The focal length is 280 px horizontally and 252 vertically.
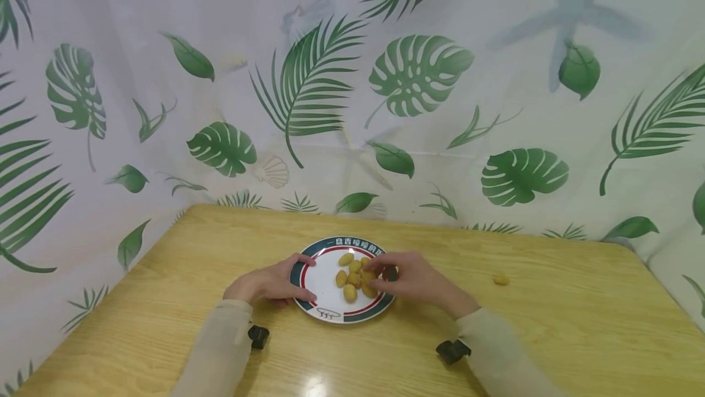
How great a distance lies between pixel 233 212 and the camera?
2.300 feet

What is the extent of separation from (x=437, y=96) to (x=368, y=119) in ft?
0.388

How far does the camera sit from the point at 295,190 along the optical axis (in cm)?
65.0

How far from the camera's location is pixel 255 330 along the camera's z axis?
1.302 ft

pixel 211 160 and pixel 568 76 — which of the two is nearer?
pixel 568 76

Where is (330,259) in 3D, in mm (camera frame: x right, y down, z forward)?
(-24, 136, 563)

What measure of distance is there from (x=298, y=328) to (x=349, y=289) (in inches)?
4.21

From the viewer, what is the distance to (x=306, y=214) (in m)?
0.689

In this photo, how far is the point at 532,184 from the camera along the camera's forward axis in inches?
20.96

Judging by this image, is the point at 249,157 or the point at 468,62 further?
the point at 249,157

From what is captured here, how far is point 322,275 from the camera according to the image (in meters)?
0.538

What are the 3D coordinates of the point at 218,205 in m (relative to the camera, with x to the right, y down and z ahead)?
(-0.315, 0.022, 0.719)

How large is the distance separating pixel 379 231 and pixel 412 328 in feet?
0.777

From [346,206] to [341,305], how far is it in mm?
247

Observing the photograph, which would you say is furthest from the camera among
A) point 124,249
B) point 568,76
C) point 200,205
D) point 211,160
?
point 200,205

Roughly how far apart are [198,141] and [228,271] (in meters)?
0.292

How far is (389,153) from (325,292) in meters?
0.304

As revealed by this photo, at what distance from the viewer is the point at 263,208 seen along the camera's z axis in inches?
27.75

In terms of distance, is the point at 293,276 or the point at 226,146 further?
the point at 226,146

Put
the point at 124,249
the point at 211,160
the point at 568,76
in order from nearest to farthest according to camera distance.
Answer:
the point at 568,76 < the point at 124,249 < the point at 211,160

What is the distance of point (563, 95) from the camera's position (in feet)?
1.410

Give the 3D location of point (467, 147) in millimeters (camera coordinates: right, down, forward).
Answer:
(224, -101, 512)

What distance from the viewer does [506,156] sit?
511 millimetres
